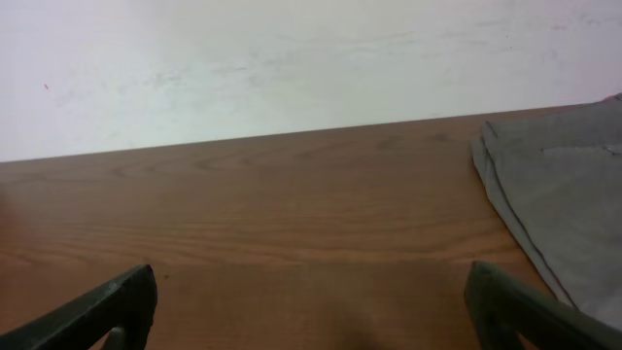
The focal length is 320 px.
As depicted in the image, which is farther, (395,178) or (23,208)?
(23,208)

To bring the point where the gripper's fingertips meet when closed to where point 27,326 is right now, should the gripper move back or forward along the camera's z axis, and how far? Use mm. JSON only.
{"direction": "back", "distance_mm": 31}

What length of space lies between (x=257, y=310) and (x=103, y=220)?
324 millimetres

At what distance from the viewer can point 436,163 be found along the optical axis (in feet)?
1.467

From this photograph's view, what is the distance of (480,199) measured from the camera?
0.367 m

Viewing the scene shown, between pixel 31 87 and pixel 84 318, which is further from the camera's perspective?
pixel 31 87

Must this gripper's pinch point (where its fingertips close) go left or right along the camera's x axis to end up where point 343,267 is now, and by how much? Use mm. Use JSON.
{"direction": "right", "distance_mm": 36}

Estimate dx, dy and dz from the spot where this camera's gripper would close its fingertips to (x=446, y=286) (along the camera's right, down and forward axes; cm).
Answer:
(12.3, 6.5, 18.4)

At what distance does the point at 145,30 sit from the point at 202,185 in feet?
0.998

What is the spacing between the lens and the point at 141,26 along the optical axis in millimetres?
557

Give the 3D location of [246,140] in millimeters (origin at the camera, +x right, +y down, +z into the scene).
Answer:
(-124, -67, 635)

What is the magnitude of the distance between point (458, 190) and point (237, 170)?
0.338 m

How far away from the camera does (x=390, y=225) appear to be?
1.177ft

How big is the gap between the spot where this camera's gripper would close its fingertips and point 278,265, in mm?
251

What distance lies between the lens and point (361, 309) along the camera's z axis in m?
0.275

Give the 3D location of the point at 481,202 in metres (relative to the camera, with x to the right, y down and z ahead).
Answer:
(0.201, 0.034, 0.364)

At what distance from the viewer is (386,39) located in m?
0.508

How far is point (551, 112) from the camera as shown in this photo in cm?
51.5

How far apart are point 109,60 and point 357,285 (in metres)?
0.615

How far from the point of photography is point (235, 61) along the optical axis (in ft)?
1.848

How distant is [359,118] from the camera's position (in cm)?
58.4

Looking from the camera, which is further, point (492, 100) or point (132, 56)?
point (132, 56)

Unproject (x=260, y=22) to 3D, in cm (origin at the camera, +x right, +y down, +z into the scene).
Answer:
(-7.9, -25.1, 52.3)

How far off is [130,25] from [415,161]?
0.544m

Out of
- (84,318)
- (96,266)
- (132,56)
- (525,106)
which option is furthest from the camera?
(132,56)

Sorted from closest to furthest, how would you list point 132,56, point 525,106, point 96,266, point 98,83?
1. point 96,266
2. point 525,106
3. point 132,56
4. point 98,83

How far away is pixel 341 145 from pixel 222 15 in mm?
298
